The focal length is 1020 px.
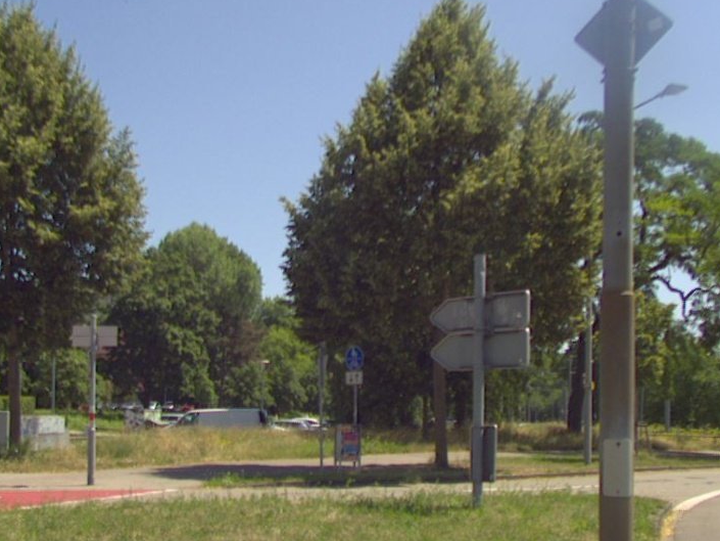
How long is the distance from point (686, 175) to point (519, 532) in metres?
33.8

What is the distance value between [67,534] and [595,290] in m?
20.1

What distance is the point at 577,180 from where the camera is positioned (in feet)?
86.0

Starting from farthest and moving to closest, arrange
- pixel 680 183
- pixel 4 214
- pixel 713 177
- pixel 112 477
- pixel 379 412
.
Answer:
pixel 713 177
pixel 680 183
pixel 379 412
pixel 4 214
pixel 112 477

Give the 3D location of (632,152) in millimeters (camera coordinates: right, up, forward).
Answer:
(1545, 634, 6268)

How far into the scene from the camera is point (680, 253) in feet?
135

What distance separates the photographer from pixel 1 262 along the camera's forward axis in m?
26.4

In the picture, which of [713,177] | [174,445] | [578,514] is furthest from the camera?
[713,177]

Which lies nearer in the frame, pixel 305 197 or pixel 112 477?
pixel 112 477

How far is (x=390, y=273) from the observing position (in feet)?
80.4

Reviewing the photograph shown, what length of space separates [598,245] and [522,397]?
92.3 ft

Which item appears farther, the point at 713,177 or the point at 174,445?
the point at 713,177

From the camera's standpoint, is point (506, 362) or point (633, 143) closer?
point (633, 143)

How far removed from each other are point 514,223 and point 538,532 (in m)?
14.4

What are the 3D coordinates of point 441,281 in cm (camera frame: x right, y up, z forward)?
(185, -28, 2450)

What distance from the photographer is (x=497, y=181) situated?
2359cm

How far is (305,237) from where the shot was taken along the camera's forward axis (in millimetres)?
26708

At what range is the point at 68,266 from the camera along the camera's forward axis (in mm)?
25702

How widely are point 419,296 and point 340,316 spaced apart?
2735 millimetres

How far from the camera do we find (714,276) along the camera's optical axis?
4693 centimetres

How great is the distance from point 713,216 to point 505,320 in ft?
120

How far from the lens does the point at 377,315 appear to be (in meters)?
24.9

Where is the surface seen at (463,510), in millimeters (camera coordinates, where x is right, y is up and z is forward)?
(1335, -3035, 13275)
